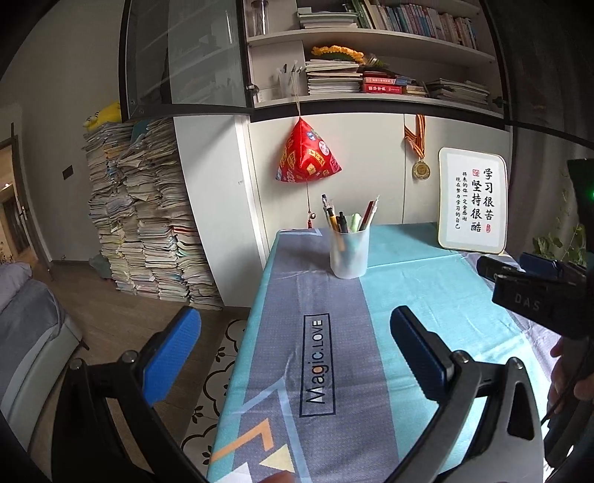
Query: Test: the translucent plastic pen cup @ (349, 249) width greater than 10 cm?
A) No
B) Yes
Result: A
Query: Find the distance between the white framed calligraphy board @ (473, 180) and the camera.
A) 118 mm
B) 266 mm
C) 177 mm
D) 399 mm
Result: D
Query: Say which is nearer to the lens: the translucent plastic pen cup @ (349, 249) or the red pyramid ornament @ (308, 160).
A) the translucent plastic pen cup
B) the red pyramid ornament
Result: A
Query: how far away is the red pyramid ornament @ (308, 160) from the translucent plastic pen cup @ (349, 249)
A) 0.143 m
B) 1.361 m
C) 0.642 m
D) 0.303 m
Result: D
